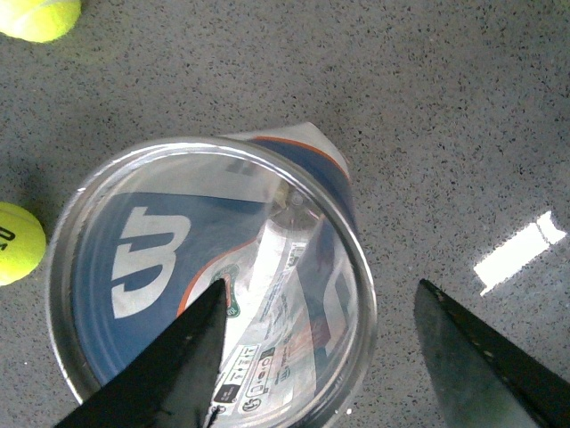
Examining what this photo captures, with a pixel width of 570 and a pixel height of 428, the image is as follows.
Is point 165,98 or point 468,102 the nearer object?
point 468,102

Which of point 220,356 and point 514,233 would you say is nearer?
point 220,356

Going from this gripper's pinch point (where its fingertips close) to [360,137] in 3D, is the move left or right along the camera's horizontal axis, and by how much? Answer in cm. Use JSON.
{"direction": "right", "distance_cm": 4.8}

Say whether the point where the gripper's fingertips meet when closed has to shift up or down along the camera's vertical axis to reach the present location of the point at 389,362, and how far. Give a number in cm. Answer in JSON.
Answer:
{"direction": "down", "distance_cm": 9.7}

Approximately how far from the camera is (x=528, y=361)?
69mm

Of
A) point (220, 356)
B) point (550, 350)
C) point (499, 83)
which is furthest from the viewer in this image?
point (550, 350)

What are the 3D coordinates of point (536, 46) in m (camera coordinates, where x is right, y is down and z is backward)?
(0.175, -0.120, -0.245)

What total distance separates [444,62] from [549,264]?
17.1 centimetres

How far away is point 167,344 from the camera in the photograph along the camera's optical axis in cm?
7.2

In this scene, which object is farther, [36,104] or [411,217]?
[36,104]

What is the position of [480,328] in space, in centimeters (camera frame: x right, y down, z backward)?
(4.3, 2.4, -7.8)

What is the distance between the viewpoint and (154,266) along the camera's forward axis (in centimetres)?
12.2

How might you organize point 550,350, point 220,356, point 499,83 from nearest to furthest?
1. point 220,356
2. point 499,83
3. point 550,350

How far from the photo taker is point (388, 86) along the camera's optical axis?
26.0 centimetres

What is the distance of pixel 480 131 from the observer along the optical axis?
0.845 ft

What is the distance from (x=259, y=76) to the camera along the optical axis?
0.27m

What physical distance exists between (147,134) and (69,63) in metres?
0.09

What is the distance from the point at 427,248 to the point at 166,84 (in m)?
0.24

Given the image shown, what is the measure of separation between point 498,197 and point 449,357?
0.724 feet

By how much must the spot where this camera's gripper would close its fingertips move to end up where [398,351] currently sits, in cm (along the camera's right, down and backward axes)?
(8.5, 8.8, -18.9)

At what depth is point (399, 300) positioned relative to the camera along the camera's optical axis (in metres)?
0.28

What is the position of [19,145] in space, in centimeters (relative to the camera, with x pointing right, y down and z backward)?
(-22.6, -6.2, -30.0)

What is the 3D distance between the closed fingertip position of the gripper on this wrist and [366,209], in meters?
0.18

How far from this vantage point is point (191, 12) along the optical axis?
26.7cm

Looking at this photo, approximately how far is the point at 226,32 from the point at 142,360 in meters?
0.26

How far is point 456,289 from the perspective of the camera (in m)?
0.28

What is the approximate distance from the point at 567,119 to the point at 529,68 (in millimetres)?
46
